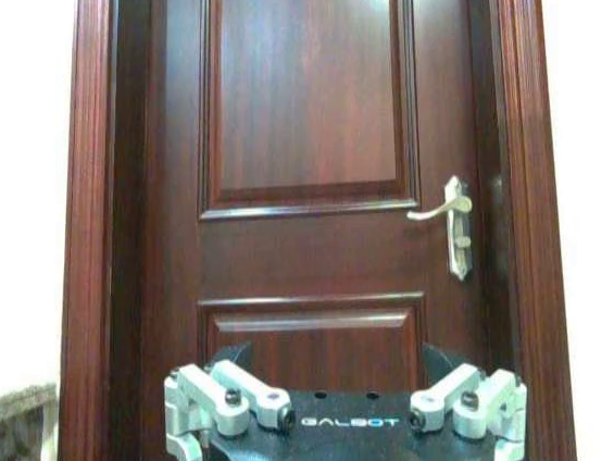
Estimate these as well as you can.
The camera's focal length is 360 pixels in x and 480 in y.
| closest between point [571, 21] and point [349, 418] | Point [349, 418] |
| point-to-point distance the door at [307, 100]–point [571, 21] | 18.4 in |
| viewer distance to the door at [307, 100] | 27.8 in |
